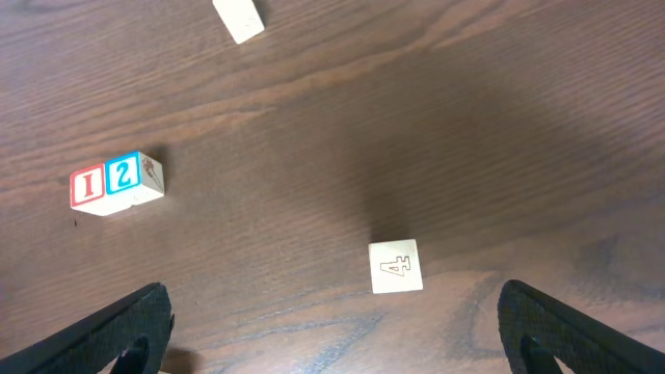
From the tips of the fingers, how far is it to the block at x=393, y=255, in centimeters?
11.8cm

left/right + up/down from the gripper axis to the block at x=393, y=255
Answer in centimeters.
right 3.8cm, down 5.3cm

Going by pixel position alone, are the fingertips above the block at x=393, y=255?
no

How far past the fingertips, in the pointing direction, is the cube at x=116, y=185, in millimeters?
158mm

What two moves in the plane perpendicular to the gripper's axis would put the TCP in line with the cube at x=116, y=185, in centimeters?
left 16.3cm, down 3.4cm

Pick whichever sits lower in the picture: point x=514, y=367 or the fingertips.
point x=514, y=367

